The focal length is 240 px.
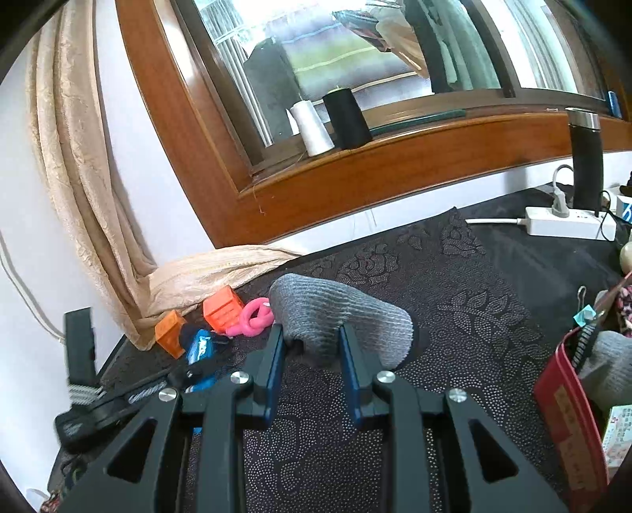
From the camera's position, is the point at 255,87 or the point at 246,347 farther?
the point at 255,87

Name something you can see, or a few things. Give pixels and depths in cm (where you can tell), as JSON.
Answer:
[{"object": "blue packet", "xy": [202, 345], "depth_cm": 28.6}, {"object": "grey sock", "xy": [340, 316], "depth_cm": 12.7}, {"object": "black flask", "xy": [587, 166]}, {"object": "white power strip", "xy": [569, 225]}, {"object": "red container", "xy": [565, 403]}]

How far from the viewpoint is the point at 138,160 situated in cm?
40.4

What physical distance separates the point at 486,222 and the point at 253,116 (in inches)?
21.20

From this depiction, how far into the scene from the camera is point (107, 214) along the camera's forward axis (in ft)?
1.161

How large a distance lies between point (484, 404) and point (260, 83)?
1.792 metres

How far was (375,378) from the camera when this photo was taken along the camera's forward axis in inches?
3.08

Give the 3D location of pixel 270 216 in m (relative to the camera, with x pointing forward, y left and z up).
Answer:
(0.452, 0.077, 0.101)

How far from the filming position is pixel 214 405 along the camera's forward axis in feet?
0.203

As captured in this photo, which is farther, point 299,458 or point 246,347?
point 246,347

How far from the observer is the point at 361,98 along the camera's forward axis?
1191 millimetres

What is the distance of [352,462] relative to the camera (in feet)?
0.470

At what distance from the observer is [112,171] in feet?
1.326

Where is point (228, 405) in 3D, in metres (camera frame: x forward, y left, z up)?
(0.063, 0.025, -0.042)

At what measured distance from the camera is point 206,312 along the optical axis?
324 mm

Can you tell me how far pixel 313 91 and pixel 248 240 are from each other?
119.3cm

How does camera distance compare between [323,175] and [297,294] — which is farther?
[323,175]

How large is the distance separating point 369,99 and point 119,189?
1.413 metres
